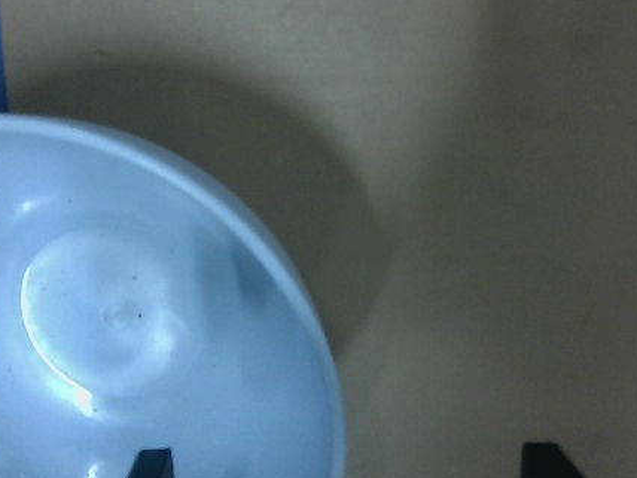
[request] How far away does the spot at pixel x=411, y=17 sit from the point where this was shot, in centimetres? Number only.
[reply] 16.5
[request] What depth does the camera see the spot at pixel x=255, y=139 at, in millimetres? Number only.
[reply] 177
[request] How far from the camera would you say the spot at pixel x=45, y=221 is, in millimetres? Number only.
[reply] 181
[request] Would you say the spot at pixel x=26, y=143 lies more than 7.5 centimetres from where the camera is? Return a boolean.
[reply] true
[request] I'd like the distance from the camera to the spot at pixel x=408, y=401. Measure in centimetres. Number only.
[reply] 20.2
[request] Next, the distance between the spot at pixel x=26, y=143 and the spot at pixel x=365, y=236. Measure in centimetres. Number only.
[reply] 8.7
